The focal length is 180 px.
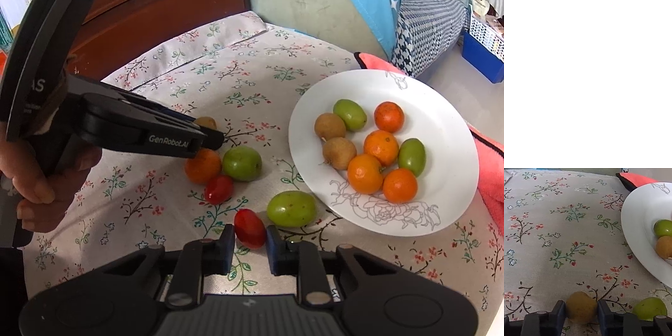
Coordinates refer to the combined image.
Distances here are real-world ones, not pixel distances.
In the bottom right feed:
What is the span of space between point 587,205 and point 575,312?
186 millimetres

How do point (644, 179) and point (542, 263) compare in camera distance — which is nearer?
point (542, 263)

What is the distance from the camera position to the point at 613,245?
0.228 m

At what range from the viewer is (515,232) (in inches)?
9.02

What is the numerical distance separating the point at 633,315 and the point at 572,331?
7.6cm

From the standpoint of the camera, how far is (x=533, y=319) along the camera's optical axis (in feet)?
0.308

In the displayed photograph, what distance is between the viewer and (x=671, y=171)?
118.3 centimetres

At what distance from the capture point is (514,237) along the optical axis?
224 millimetres

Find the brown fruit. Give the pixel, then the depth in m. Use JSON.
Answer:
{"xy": [582, 307], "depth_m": 0.139}

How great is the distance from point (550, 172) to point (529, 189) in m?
0.069

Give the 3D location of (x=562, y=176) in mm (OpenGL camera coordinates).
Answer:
(-49, 149, -339)

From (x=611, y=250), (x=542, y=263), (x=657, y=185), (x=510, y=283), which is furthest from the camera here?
(x=657, y=185)

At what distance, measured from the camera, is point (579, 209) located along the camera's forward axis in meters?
0.272

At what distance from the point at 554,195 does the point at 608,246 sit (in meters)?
0.137

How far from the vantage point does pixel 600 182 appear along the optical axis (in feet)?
1.099

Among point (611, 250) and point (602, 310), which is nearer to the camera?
point (602, 310)

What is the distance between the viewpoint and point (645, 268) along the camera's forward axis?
0.676 ft

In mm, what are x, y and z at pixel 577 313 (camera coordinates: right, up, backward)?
(-8, -48, -138)
